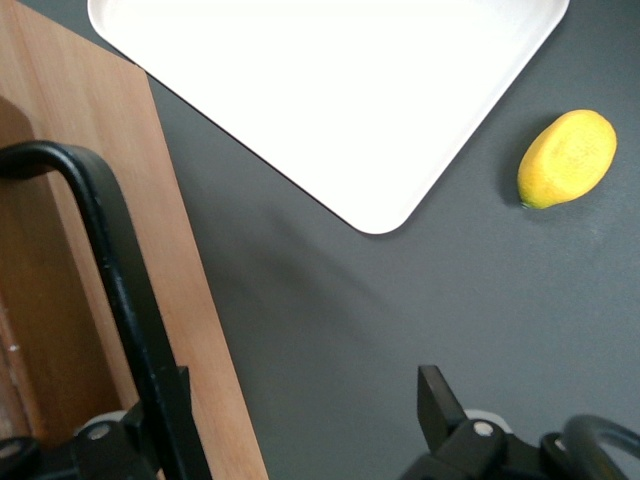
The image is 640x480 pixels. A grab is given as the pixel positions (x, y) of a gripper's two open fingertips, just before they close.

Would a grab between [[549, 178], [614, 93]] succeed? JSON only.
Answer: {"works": false, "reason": "finger_hits_object"}

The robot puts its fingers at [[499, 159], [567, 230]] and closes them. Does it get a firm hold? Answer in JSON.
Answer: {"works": false, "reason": "slips"}

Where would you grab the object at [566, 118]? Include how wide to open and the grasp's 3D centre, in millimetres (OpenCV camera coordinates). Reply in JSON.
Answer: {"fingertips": [[520, 132], [589, 194]], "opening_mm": 77, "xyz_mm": [193, -65, 321]}

